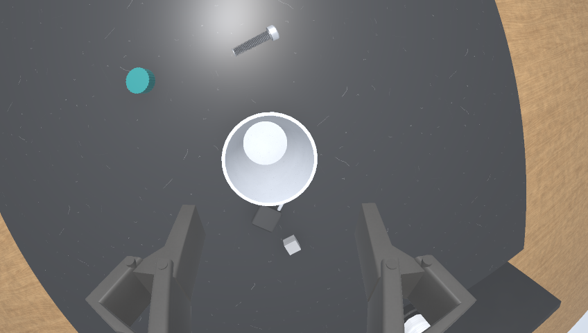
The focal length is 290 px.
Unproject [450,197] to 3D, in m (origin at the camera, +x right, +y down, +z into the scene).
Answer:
(0.251, 0.050, 0.412)

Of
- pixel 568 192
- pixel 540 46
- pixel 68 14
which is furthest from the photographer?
pixel 568 192

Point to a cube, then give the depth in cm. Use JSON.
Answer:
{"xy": [291, 245], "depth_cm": 37.1}

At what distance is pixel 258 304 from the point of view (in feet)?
1.338

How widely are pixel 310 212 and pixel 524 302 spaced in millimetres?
548

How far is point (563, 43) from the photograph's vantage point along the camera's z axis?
1.281m

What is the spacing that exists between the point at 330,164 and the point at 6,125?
0.508 m

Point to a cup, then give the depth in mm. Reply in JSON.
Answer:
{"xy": [269, 159], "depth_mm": 353}

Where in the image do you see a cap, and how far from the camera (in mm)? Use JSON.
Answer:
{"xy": [140, 80], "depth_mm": 290}

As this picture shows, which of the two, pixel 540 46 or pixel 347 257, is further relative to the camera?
pixel 540 46

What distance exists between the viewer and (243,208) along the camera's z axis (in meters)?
0.367

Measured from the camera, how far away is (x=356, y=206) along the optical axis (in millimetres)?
390

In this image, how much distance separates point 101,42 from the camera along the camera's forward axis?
0.288 metres

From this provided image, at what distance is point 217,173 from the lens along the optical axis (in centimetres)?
35.2

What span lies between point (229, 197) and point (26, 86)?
0.356 metres

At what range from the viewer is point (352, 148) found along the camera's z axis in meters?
0.369

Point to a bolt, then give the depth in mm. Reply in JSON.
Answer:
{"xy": [257, 40], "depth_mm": 308}

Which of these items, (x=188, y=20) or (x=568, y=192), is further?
(x=568, y=192)

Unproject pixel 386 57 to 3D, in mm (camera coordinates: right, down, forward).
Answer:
(122, -144, 346)

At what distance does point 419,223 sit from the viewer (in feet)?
1.358

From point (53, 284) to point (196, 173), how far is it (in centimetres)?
36.8
